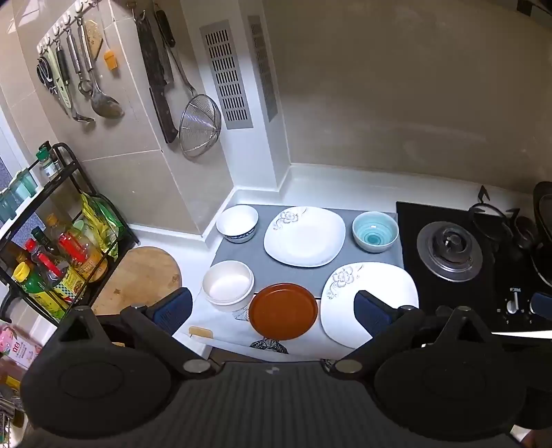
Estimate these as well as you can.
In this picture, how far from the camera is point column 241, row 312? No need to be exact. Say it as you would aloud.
Five hundred fifty-seven millimetres

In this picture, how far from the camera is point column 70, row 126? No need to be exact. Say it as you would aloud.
Five hundred thirteen millimetres

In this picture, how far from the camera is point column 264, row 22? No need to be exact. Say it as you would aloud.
Five hundred twenty-five millimetres

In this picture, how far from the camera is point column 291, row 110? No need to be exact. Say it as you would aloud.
Seven hundred twenty-three millimetres

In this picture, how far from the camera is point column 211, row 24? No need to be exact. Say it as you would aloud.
Four hundred fifty-four millimetres

